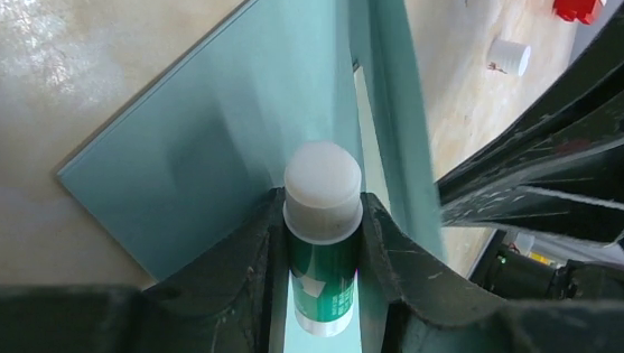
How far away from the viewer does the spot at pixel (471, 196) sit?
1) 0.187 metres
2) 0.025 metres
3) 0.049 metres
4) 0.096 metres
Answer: 1
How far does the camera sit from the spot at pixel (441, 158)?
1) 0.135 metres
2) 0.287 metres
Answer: 2
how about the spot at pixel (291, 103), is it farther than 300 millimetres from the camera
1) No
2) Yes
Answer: 1
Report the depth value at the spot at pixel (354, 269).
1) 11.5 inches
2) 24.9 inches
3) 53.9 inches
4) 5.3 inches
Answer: 4
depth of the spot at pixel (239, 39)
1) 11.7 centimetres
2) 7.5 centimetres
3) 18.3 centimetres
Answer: 1
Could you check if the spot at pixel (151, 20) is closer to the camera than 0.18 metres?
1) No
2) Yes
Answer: 2
